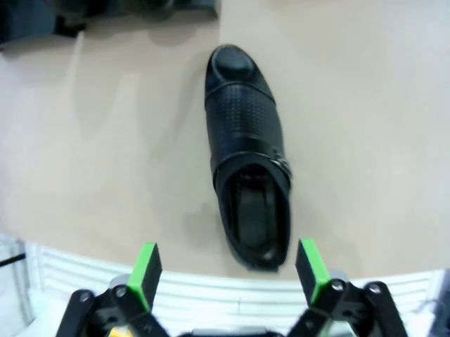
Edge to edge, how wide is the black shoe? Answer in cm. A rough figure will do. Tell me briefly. Somewhere near 8 centimetres.
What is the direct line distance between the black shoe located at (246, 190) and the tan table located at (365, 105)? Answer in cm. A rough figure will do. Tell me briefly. approx 22 centimetres
